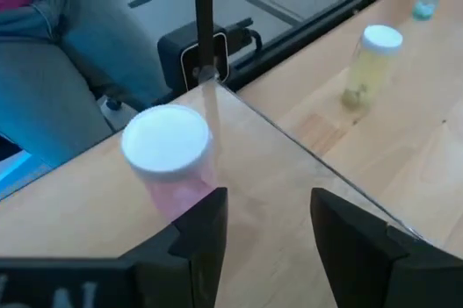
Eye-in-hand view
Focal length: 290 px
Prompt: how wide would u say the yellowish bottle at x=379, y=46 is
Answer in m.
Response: About 0.031 metres.

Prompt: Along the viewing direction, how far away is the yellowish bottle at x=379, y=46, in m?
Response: About 0.195 metres.

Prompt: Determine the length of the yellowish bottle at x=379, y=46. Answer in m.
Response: About 0.069 metres.

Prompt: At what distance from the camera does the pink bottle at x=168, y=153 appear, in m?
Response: About 0.087 metres.

